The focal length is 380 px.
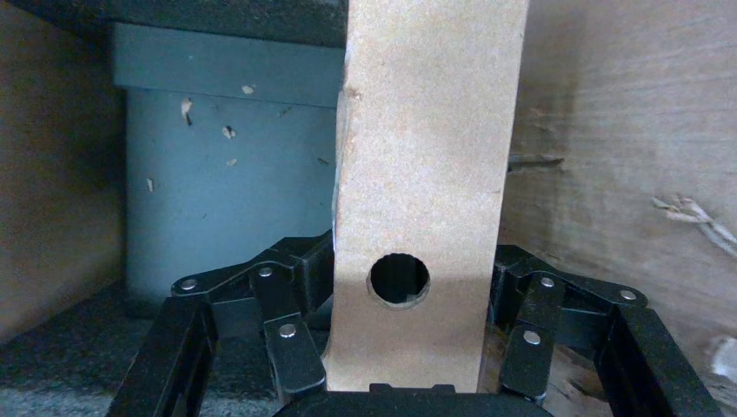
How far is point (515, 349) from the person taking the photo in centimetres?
8.5

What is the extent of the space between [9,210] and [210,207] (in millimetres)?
117

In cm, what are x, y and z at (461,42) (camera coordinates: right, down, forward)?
(2.8, -5.2, 11.5)

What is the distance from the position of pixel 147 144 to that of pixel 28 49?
0.08 metres

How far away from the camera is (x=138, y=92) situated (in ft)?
0.88

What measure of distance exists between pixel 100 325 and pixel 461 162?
28.5 cm

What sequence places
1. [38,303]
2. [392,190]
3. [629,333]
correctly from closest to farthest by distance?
[629,333] < [392,190] < [38,303]

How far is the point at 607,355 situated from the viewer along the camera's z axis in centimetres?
10.3

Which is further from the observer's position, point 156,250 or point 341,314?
point 156,250

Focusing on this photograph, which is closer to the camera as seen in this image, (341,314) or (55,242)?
(341,314)

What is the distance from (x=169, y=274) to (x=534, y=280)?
27.6cm

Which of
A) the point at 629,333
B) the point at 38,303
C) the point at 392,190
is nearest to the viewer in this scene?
the point at 629,333

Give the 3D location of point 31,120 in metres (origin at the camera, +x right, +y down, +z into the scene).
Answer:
(-0.221, -0.060, 0.244)

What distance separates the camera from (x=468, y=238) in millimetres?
123

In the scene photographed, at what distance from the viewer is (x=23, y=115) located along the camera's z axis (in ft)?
0.78

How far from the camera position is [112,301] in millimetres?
307

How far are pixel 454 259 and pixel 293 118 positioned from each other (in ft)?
0.64

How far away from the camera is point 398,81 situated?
0.12 metres

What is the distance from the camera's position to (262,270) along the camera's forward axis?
4.48 inches

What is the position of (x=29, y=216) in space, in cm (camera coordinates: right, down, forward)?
(-22.6, 0.3, 24.8)

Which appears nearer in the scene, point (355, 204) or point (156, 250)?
point (355, 204)

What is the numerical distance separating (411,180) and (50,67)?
0.28 meters

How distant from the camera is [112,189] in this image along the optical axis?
0.32 m
